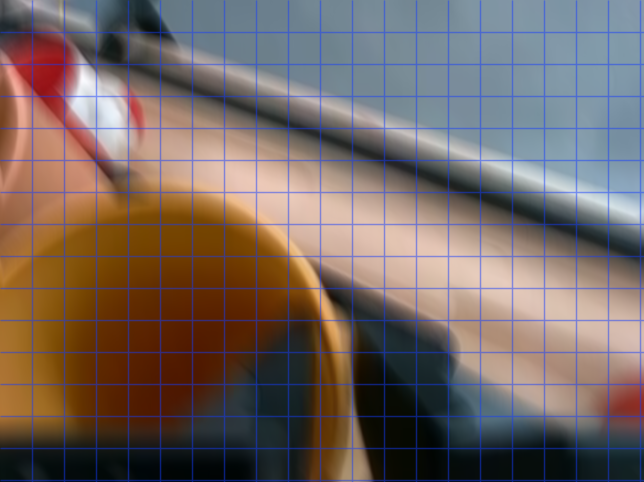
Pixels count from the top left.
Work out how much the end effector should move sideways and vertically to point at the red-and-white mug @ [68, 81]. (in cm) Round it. left 20 / up 4
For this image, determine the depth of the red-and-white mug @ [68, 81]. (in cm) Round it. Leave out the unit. 41
